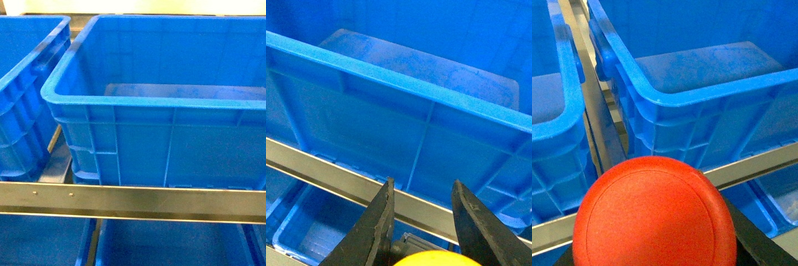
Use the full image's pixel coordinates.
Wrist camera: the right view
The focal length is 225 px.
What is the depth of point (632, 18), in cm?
42.4
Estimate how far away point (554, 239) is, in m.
0.29
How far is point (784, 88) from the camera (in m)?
0.22
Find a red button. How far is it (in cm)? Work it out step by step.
Pixel: (654, 215)
Opposite edges: (578, 211), (728, 211)
Size in pixels = 728 - 578 = 150 px
Physical size ≈ 4.4 cm
Distance = focal length · physical size / size in pixels = 225 · 4.4 / 150 = 6.6 cm
